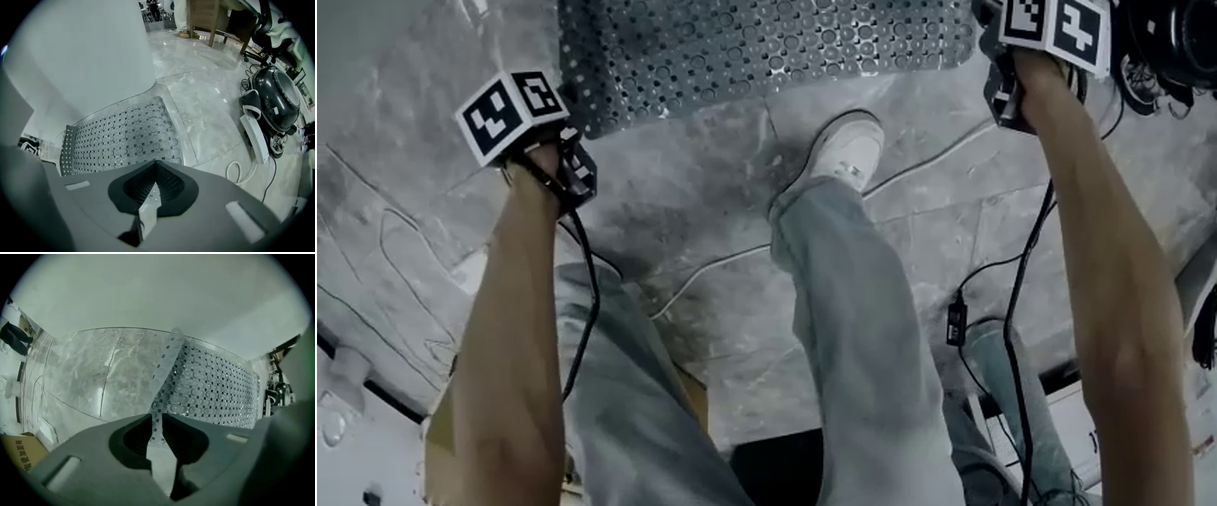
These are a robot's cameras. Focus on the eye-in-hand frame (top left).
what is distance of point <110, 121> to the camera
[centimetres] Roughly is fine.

approximately 29 centimetres

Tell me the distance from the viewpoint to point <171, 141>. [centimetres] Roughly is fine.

approximately 22 centimetres

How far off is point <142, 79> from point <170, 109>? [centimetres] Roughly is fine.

approximately 16 centimetres

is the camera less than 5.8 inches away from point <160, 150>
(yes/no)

no

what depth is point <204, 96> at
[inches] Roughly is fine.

approximately 11 inches

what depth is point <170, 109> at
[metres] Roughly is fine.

approximately 0.27 metres

